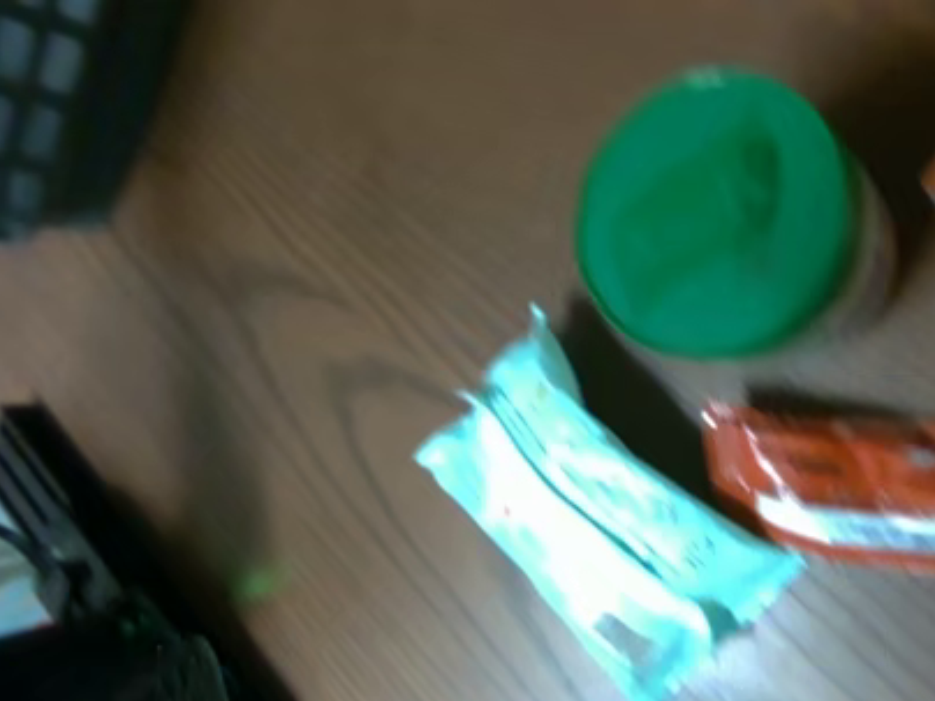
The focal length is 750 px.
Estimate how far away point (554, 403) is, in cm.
25.3
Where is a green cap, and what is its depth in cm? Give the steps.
Pixel: (718, 207)
Opposite edges: (611, 318), (823, 121)
Size in pixels = √((823 - 611)² + (318 - 121)²) = 289 px
True size ≈ 6.3 cm
Depth = focal length × true size / size in pixels = 750 × 6.3 / 289 = 16.3 cm
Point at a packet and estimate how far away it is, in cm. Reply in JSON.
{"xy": [646, 570], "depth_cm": 24.5}
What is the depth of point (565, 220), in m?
0.283
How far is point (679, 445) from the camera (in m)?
0.265
